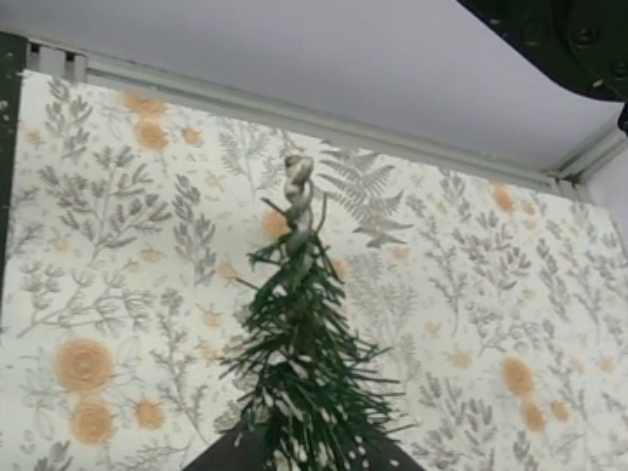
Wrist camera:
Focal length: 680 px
**Question:** For the log: distance between the surface at (581, 25) and the surface at (25, 212)? Give it in m.
**Answer:** 0.44 meters

**Question:** Depth reading at the surface at (581, 25)? Give it in m.
**Answer:** 0.16 meters

**Question:** the depth at the surface at (117, 42)? Give it in m.
**Answer:** 0.66 meters

**Question:** What's the as-the-crow-flies distance from the surface at (145, 266) to the surface at (56, 59)? Give it in m.
**Answer:** 0.22 meters

**Question:** Find the depth of the surface at (25, 212). Give it in m.
**Answer:** 0.50 meters

**Question:** What's the depth of the surface at (481, 219) in this frame? Give it in m.
**Answer:** 0.75 meters

